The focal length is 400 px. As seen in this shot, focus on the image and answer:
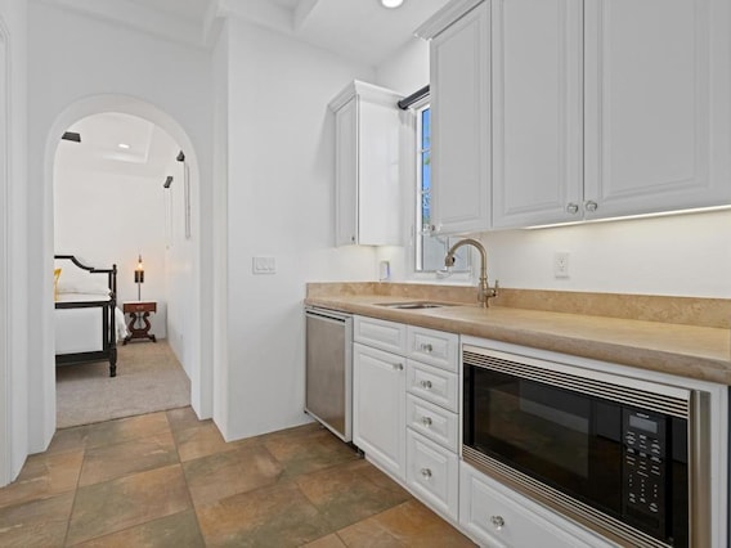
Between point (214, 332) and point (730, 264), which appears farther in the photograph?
point (214, 332)

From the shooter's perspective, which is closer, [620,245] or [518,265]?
[620,245]

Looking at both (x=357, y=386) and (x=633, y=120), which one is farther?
(x=357, y=386)

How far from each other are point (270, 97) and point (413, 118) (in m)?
1.03

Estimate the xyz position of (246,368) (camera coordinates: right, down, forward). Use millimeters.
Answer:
(-812, 643, 2690)

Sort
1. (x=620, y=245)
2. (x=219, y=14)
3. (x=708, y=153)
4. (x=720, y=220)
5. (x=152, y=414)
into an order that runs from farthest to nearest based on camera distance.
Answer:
(x=152, y=414) → (x=219, y=14) → (x=620, y=245) → (x=720, y=220) → (x=708, y=153)

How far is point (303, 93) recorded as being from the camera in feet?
9.56

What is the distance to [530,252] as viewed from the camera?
207 centimetres

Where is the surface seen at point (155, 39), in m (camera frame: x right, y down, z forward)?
(-1.50, -1.67, 2.79)

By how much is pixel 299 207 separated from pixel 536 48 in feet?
5.79

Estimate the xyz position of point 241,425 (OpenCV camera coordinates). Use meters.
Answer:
(-0.84, 1.02, 2.66)

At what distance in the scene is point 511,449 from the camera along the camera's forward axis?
1475 millimetres

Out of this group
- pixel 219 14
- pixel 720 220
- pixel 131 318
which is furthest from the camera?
pixel 131 318

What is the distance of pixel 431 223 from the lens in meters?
2.17

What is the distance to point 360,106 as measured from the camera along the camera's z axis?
2.75m

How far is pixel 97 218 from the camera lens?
250 inches

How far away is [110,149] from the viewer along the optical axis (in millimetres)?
5677

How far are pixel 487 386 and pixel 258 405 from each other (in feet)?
5.70

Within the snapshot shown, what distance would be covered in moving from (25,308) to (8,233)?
1.71 feet

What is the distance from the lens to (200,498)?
1963mm

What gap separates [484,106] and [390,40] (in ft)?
4.66

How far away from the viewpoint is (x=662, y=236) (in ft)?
5.14

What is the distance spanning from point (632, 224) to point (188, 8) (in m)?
3.04
